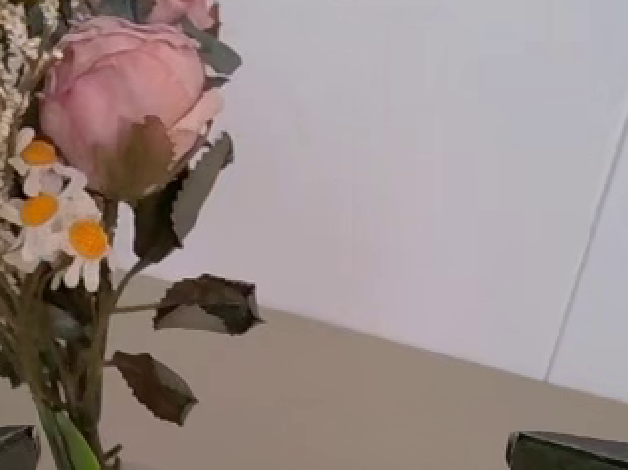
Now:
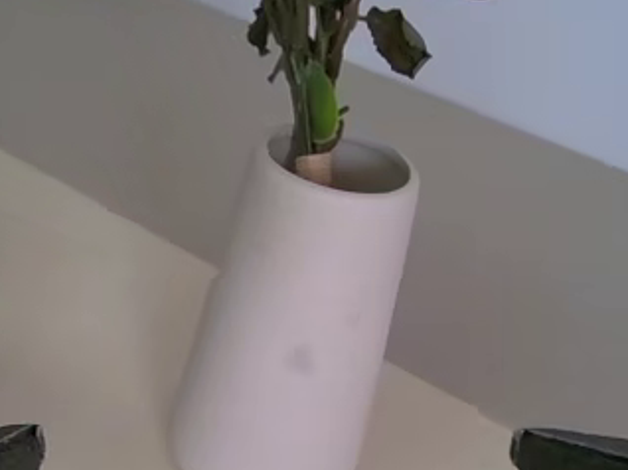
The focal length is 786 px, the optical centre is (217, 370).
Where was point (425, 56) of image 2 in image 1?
[191, 400]
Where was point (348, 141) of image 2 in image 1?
out of view
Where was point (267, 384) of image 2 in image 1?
out of view
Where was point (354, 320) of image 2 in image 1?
out of view
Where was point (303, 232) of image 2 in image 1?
out of view
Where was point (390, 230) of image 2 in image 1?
out of view
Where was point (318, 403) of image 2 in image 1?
out of view
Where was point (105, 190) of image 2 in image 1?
out of view
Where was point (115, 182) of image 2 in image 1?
out of view
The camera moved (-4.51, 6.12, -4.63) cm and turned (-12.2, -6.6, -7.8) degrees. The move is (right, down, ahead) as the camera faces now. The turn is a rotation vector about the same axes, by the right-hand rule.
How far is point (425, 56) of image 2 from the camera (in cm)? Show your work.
In image 1: (191, 400)
Lens distortion: small
Without the rotation = (191, 400) rotated by (12.2, 6.6, 7.8) degrees = (290, 234)
Disparity in y = 234 - 56 = 178 px
Pixels from centre = 234 - 370 = -136 px
Depth = (focal length * move down - pixels from centre * move ahead) / disparity = (786 * 6.12 - (-136) * (-4.63)) / 178 = (4810.32 - 629.68) / 178 = 4180.64 / 178 = 23.5 cm
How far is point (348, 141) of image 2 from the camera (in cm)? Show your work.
In image 1: out of view, so can't triangulate
Depth ≈ 27.5 cm
